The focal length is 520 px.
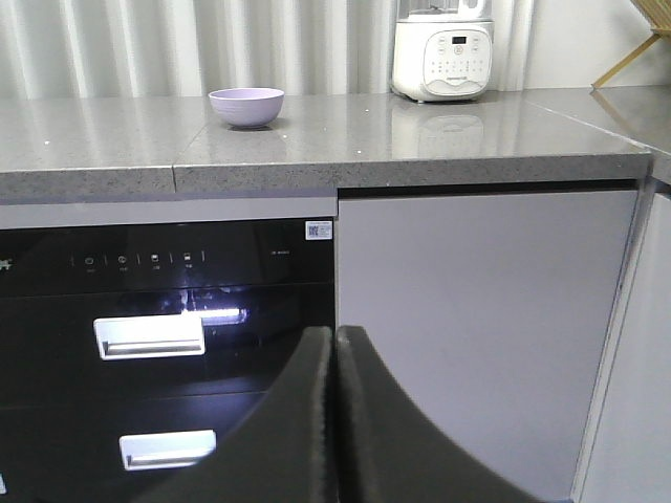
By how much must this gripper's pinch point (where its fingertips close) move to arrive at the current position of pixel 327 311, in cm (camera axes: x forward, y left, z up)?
(72.6, 1.3, -9.4)

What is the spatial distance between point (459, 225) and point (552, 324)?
252 mm

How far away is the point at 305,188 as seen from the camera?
74.4 cm

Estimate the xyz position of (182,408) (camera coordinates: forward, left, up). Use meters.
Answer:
(0.912, 0.265, -0.300)

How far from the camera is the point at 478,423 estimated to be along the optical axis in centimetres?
95.8

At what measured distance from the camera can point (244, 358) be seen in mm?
871

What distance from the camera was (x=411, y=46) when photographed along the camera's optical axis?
112.2cm

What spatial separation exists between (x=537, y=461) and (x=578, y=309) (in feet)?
1.126

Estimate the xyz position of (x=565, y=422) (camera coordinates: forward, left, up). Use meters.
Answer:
(0.971, -0.424, -0.346)

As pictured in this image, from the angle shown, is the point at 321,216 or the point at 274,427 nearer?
the point at 274,427

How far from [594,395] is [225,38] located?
111.3 centimetres

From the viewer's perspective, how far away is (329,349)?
0.106 m

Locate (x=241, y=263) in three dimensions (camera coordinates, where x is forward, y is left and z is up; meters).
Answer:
(0.800, 0.144, -0.043)

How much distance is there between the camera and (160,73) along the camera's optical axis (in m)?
1.309

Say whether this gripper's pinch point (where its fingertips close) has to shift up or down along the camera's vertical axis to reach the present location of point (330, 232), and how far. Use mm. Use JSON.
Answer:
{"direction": "up", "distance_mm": 36}

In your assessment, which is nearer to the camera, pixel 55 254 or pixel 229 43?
pixel 55 254

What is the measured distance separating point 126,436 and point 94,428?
5.5cm

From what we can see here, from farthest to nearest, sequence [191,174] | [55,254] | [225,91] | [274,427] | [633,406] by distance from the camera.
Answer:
1. [225,91]
2. [633,406]
3. [55,254]
4. [191,174]
5. [274,427]

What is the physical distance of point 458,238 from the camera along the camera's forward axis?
0.800 meters

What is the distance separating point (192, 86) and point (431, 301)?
0.832 metres

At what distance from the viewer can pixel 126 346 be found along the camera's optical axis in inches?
33.08

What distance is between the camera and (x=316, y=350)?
0.107 meters

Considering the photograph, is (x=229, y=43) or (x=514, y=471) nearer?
(x=514, y=471)

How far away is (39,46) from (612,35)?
55.16 inches

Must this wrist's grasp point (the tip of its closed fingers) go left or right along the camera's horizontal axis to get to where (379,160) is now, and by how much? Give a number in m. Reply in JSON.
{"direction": "right", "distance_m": 0.061}

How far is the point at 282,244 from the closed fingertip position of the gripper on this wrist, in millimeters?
678

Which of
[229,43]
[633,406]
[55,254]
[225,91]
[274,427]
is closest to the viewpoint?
[274,427]
